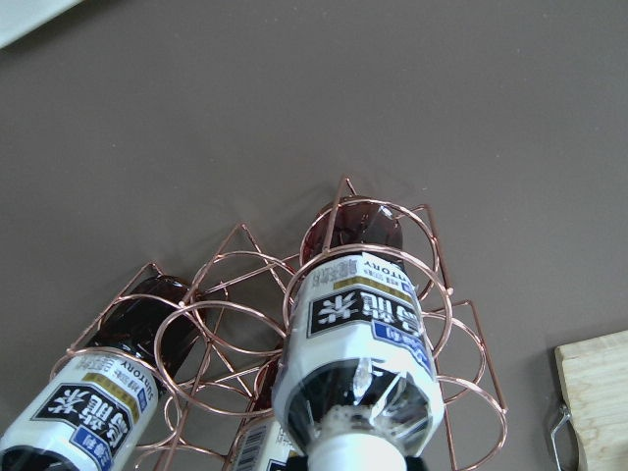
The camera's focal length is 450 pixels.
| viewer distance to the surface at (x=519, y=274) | 35 centimetres |
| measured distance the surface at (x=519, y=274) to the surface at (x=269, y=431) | 22 centimetres |
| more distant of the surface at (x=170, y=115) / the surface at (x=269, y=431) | The surface at (x=170, y=115) |
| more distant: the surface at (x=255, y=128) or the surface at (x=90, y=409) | The surface at (x=255, y=128) |
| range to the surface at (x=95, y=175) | 34 centimetres |
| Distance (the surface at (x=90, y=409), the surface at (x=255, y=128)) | 20 centimetres |
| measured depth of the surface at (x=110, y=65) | 30 centimetres |
